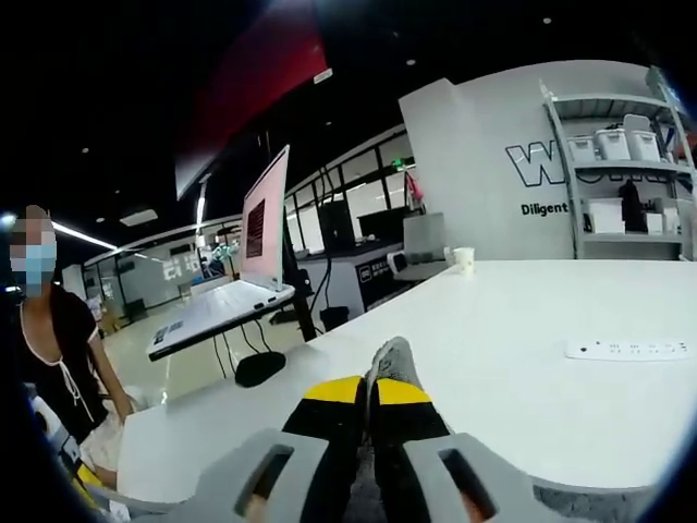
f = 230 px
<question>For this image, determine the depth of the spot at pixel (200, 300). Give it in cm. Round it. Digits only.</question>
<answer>44</answer>
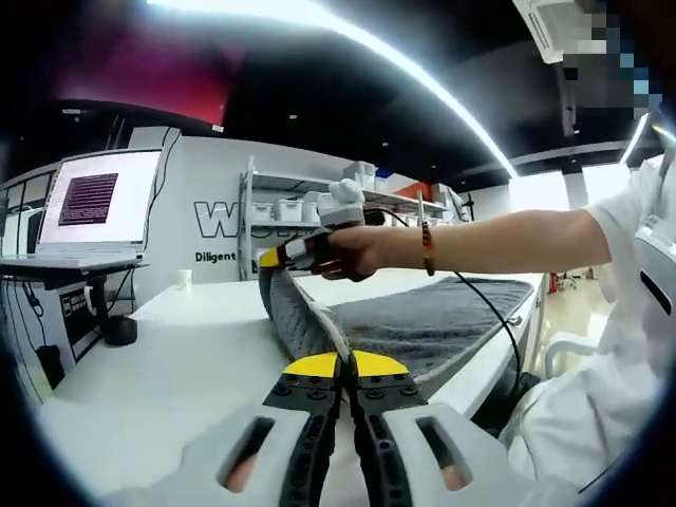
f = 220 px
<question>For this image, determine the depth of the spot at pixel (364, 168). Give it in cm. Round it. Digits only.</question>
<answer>314</answer>
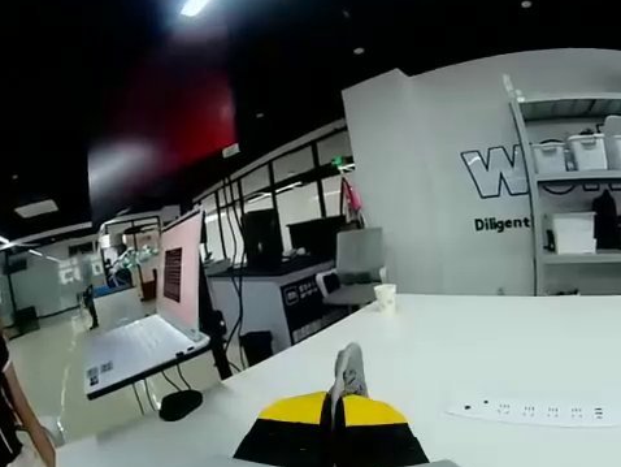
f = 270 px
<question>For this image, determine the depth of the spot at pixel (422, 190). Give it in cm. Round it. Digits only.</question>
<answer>237</answer>
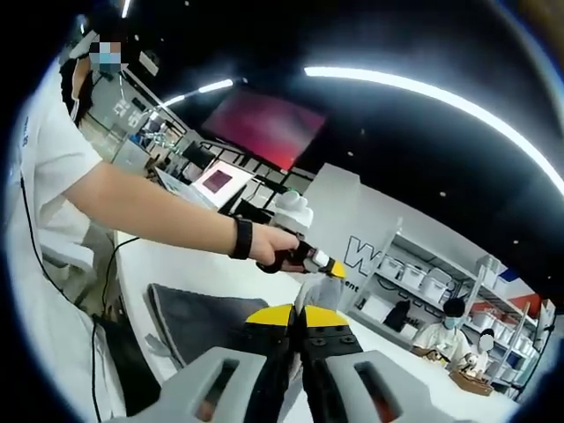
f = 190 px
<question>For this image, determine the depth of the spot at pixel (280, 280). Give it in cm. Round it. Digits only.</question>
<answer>101</answer>
